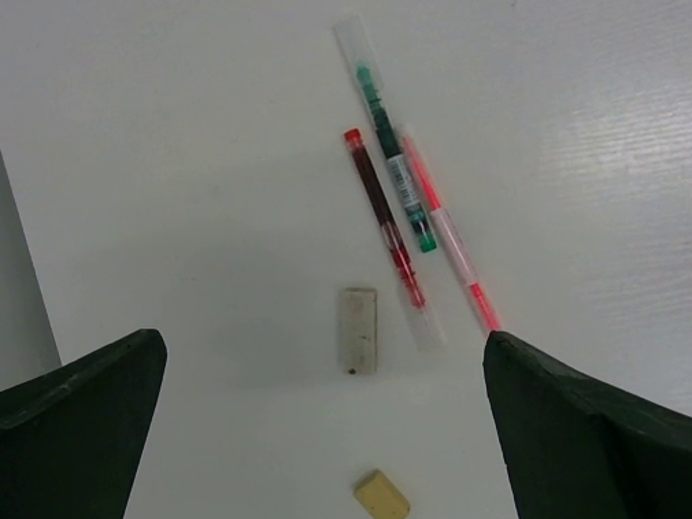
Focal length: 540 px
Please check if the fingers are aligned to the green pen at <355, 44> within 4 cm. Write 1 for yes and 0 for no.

1

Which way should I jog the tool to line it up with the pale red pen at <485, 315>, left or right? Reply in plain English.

Right.

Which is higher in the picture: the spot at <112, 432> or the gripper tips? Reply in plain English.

In the picture, the gripper tips appear higher than the spot at <112, 432>.

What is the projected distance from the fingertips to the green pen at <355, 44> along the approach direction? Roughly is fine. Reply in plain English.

22 cm more.

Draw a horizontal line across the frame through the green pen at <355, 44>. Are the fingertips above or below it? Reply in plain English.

The fingertips appear below the green pen at <355, 44> in the frame.

